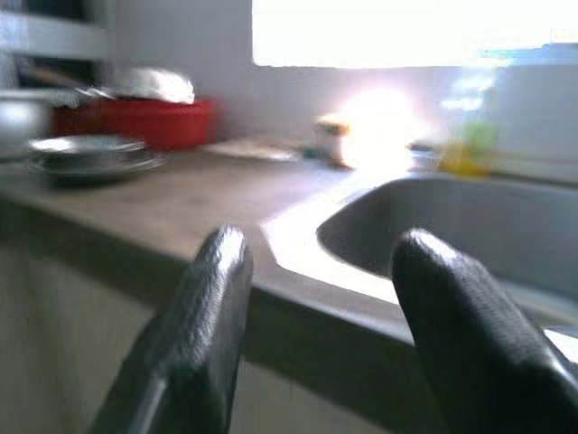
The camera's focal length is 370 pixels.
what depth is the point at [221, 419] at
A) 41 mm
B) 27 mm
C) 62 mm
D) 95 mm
C
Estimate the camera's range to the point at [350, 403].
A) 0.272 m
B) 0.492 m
A
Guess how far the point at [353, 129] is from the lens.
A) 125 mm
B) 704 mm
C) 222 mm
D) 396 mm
B
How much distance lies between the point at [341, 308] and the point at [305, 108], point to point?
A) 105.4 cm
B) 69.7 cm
B
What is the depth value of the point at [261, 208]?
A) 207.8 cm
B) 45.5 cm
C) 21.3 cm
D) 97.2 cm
B
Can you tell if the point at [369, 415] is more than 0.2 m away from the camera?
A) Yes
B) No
A
